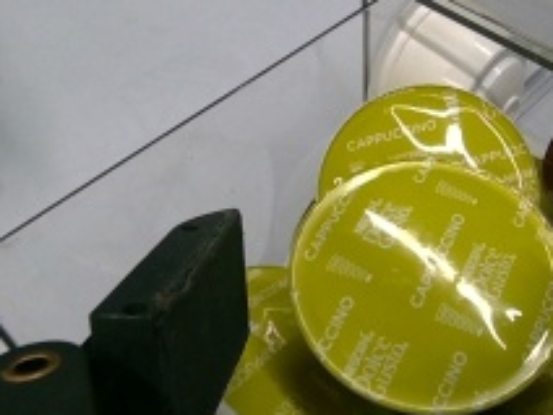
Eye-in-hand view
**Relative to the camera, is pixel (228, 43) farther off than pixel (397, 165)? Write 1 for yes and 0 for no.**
1

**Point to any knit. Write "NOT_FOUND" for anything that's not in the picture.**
NOT_FOUND

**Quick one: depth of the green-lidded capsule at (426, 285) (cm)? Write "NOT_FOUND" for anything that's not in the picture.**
~10.0 cm

